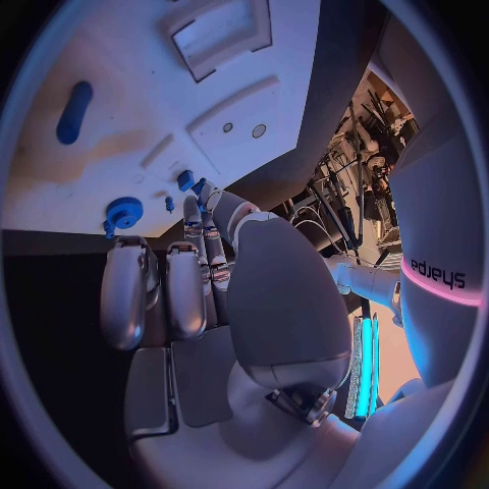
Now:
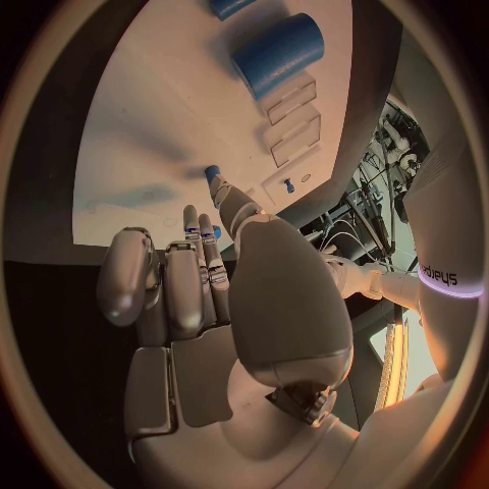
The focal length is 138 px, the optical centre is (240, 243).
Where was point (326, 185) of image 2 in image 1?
[290, 161]
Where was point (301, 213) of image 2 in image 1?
[259, 194]
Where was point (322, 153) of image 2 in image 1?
[283, 95]
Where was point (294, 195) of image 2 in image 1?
[246, 161]
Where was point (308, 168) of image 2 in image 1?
[261, 115]
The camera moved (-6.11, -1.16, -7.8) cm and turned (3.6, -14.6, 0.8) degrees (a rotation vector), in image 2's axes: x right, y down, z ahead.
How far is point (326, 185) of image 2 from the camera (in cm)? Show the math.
Match in image 1: (290, 161)
Lens distortion: too large to triangulate
Depth ≈ 35.4 cm
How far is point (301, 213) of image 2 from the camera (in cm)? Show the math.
Match in image 1: (259, 194)
Lens distortion: too large to triangulate
Depth ≈ 49.2 cm
